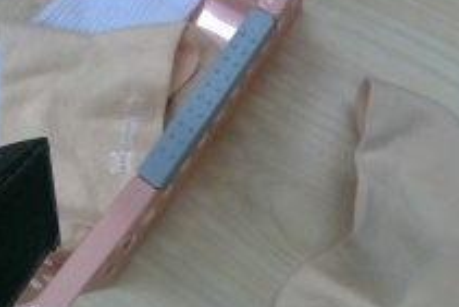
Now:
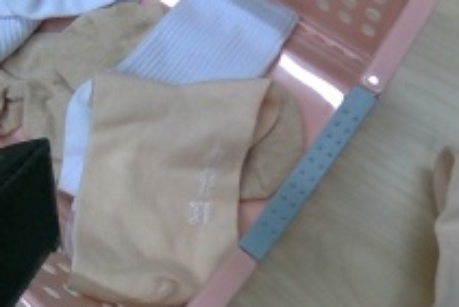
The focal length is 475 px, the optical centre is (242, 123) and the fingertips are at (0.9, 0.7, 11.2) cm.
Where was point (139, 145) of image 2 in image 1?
[53, 95]
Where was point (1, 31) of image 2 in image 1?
out of view
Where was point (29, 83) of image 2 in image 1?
out of view
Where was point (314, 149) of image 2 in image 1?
[211, 73]
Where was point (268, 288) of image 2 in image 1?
[196, 233]
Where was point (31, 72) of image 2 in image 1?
out of view
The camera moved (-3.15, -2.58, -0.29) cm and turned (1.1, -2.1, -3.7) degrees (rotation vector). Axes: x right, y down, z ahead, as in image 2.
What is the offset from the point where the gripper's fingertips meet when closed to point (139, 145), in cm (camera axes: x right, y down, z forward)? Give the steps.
Same point in image 1: (53, 95)
Lens distortion: small
Without the rotation = (53, 95) rotated by (-1.1, 2.1, 3.7) degrees = (75, 93)
Shift in x = 75 - 139 = -64 px
Pixels from centre = 75 - 242 = -167 px
Depth = (focal length * move right - pixels from centre * move ahead) / shift = (475 * (-3.15) - (-167) * (-0.29)) / (-64) = (-1496.25 - 48.43) / (-64) = -1544.68 / (-64) = 24.1 cm
Right of the camera = (x - centre x) * depth / focal length = (139 - 242) * 24.1 / 475 = -5.2 cm
Down from the camera = (y - centre y) * depth / focal length = (145 - 123) * 24.1 / 475 = 1.1 cm
Offset = (right, down, depth) - fingertips = (-5.2, 1.1, 24.1) - (0.9, 0.7, 11.2) = (-6.1, 0.4, 12.9) cm
Between the fingers? no
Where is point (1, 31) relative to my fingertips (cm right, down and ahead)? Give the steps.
Same point in image 1: out of view, so can't triangulate
Depth by eye ~ 29.0 cm
Right of the camera ~ -14.9 cm
Down from the camera ~ -5.7 cm
Offset = (right, down, depth) - fingertips = (-14.9, -5.7, 29.0) - (0.9, 0.7, 11.2) = (-15.8, -6.4, 17.8) cm
Between the fingers? no
